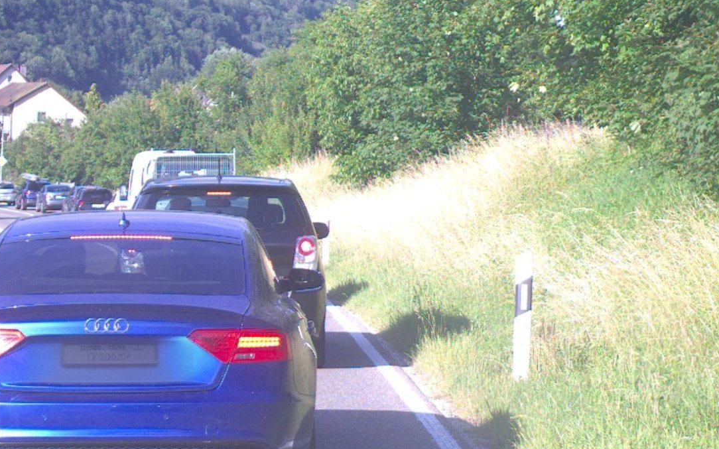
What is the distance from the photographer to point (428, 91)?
209ft

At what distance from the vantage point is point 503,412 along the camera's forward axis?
14.9 m

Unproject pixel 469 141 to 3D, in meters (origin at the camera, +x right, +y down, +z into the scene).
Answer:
(3.11, -2.32, 64.09)

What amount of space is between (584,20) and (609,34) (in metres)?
2.17

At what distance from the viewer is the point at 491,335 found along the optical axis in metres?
20.2

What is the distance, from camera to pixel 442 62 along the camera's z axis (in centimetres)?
6324

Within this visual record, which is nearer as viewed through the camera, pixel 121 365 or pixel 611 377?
pixel 121 365

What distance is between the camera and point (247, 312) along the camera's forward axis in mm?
9734

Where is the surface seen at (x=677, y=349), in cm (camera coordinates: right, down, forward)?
(236, 92, 1688)

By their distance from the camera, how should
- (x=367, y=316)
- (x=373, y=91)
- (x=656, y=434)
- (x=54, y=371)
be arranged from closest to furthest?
(x=54, y=371), (x=656, y=434), (x=367, y=316), (x=373, y=91)

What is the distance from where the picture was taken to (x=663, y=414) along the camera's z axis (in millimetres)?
13016

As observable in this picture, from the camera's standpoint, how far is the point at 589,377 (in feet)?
51.0

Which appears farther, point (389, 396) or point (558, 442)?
point (389, 396)

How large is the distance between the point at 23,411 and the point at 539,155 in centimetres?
4469

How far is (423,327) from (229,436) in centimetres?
1296

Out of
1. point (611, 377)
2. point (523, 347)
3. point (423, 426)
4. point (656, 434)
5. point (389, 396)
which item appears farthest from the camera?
point (523, 347)

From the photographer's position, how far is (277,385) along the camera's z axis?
9693 mm

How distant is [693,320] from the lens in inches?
675

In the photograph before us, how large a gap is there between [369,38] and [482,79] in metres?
8.56

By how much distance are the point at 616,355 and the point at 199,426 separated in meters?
7.38

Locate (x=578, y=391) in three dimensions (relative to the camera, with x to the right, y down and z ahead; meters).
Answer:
(1.44, 1.09, 14.87)

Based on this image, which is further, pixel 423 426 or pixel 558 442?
pixel 423 426

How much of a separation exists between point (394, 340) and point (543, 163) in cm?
2818
